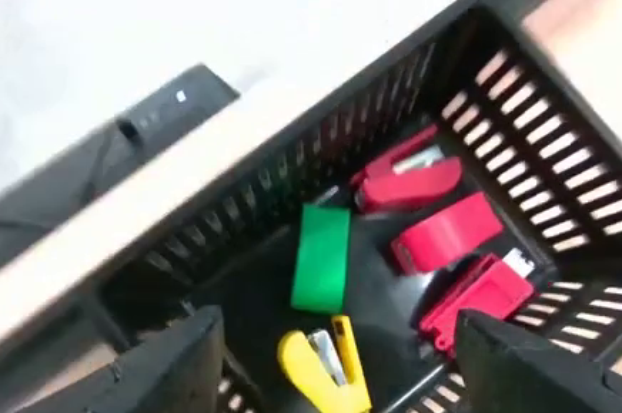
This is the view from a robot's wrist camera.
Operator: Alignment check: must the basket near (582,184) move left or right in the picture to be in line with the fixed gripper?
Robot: Left.
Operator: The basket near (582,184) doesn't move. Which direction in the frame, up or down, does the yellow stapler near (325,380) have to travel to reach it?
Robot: Up.
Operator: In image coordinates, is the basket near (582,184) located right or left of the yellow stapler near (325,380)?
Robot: Right.
